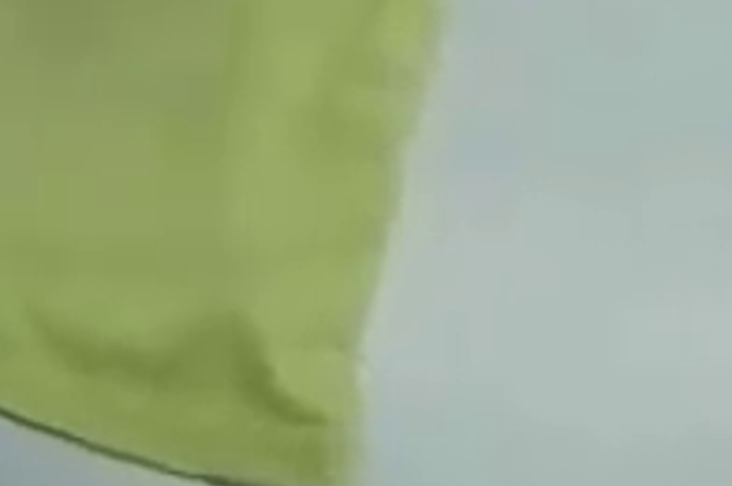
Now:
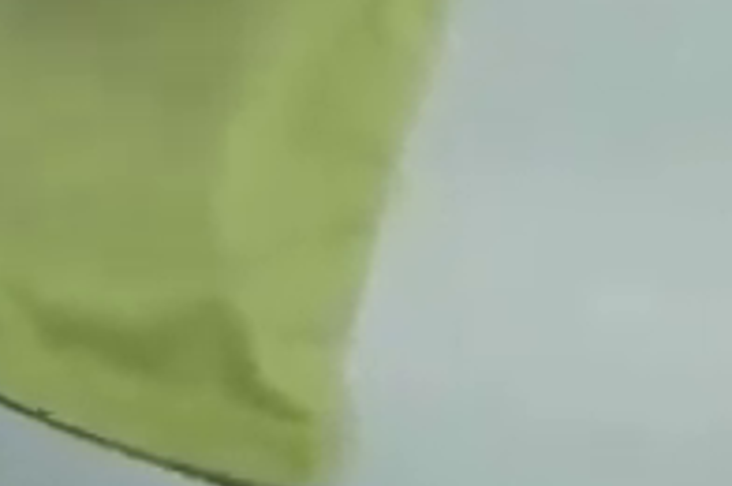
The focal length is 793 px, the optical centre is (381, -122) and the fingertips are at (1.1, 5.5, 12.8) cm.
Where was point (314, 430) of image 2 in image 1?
[329, 434]
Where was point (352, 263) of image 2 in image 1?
[363, 273]
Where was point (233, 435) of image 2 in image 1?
[249, 443]
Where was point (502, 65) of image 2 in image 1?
[497, 77]
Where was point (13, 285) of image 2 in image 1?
[25, 306]
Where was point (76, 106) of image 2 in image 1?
[80, 129]
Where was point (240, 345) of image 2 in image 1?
[255, 354]
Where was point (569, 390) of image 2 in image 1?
[575, 389]
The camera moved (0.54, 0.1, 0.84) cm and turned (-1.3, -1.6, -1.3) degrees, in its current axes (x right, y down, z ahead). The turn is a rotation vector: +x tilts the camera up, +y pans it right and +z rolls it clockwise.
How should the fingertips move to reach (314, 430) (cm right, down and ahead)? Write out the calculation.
In image 1: (329, 434)
Lens distortion: large, but it has little effect on this depth
Corrected for the turn = (329, 434) rotated by (1.3, 1.6, 1.3) degrees = (340, 406)
Parallax in x = 340 − 314 = 26 px
Pixels from centre = 340 − 381 = -41 px
Depth = (focal length × move right − pixels from centre × move ahead) ÷ parallax = (793 × 0.54 − (-41) × 0.84) ÷ 26 = (428.22 − (-34.44)) ÷ 26 = 462.66 ÷ 26 = 17.8 cm
Right of the camera ≈ -1.8 cm
Down from the camera ≈ 15.1 cm
Offset = (right, down, depth) − fingertips = (-1.8, 15.1, 17.8) − (1.1, 5.5, 12.8) = (-2.9, 9.6, 5.0) cm
Between the fingers? no
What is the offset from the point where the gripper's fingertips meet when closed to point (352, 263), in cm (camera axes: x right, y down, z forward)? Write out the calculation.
In image 1: (363, 273)
Lens distortion: too large to triangulate
Estimated depth ≈ 22.8 cm
Right of the camera ≈ -0.9 cm
Down from the camera ≈ 12.1 cm
Offset = (right, down, depth) − fingertips = (-0.9, 12.1, 22.8) − (1.1, 5.5, 12.8) = (-2.0, 6.6, 10.0) cm
Between the fingers? no
